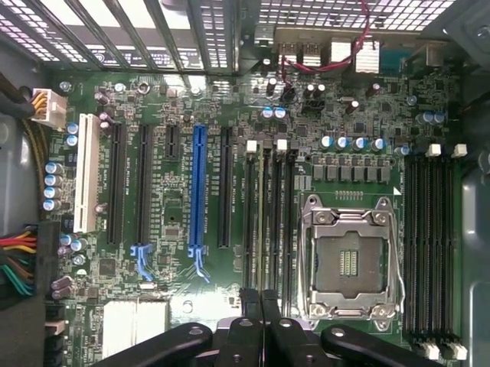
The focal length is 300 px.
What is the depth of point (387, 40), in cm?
21.3
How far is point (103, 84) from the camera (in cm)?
23.2
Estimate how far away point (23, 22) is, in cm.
17.1
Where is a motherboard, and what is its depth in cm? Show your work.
Location: (303, 186)
Edge pixels: (51, 218), (454, 216)
Size in the image = sqrt((454 - 51)^2 + (218 - 216)^2) = 403 px
Actual size: about 30.9 cm
Depth = focal length * actual size / size in the image = 300 * 30.9 / 403 = 23.0 cm
